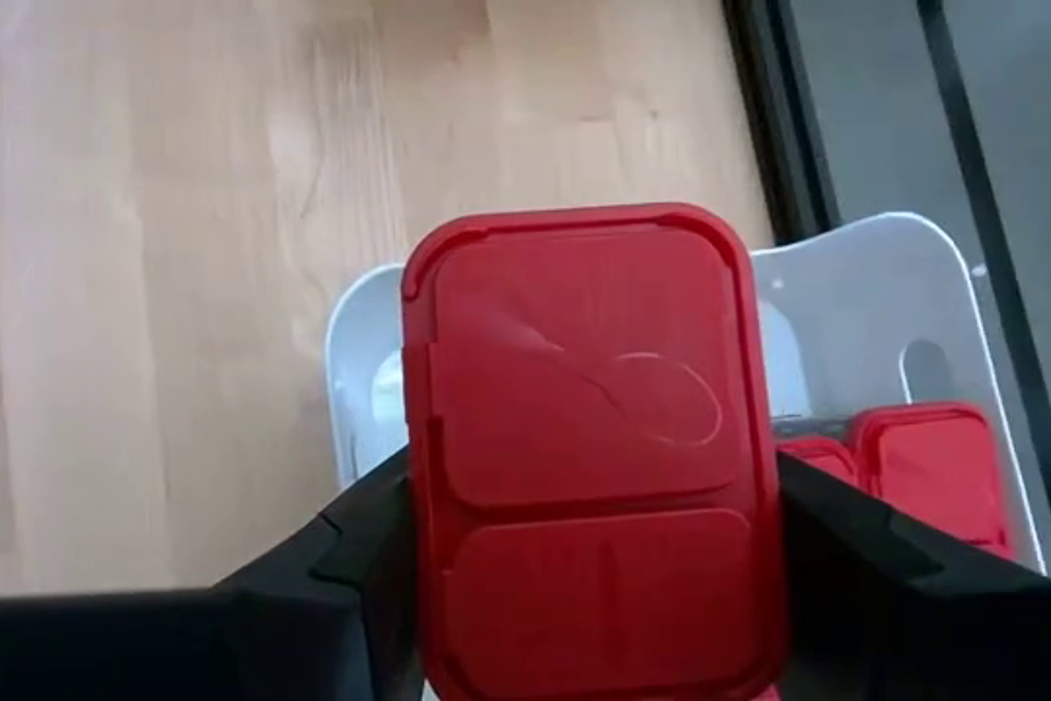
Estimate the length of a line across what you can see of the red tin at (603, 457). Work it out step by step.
Physical size ~ 4.4 cm
Endpoints: (411, 470), (772, 447)
Size in the image = sqrt((772 - 411)**2 + (470 - 447)**2) = 362 px
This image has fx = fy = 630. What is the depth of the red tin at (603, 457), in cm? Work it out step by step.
Depth = focal length * physical size / size in the image = 630 * 4.4 / 362 = 7.7 cm
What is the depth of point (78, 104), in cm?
22.7
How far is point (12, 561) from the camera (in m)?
0.201
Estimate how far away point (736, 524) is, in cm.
7.5
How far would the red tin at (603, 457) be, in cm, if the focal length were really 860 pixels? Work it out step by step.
Depth = focal length * physical size / size in the image = 860 * 4.4 / 362 = 10.5 cm
